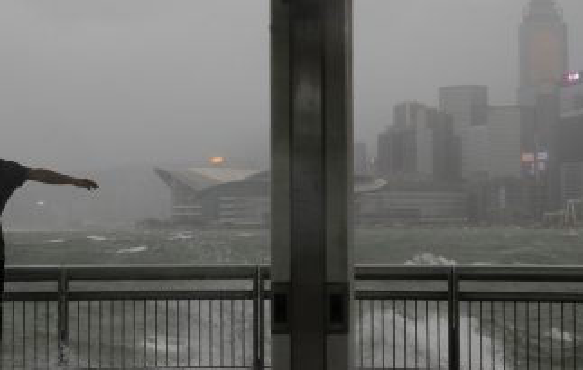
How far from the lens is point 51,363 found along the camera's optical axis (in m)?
9.63

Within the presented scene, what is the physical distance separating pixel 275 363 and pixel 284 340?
200 mm

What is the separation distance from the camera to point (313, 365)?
685 cm

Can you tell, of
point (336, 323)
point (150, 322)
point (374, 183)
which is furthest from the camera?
point (150, 322)

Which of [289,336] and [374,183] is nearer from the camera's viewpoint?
[289,336]

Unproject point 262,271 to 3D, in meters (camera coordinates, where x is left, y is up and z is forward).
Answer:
(0.32, -0.97, 9.69)

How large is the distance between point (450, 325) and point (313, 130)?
134 inches

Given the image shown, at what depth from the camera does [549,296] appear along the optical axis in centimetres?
784

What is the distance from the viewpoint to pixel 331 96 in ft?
22.4

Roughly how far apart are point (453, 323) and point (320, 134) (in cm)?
345

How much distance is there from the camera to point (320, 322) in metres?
6.85

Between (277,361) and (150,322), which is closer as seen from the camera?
(277,361)

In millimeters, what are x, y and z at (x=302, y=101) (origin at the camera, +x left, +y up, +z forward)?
(-85, 656, 6851)

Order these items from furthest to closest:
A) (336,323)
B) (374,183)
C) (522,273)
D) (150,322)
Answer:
(150,322) → (374,183) → (522,273) → (336,323)

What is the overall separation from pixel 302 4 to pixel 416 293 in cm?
396

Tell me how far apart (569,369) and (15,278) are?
41593 millimetres

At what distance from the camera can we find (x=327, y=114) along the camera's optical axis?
685 centimetres

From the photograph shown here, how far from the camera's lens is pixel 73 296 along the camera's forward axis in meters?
9.60

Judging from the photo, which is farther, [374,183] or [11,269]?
[374,183]

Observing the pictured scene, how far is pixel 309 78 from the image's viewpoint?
22.4 ft

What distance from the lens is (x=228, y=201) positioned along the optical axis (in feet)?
88.3

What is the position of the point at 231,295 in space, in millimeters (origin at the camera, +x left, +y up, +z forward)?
(669, -1235, 9743)

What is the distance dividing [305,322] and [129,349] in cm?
3804
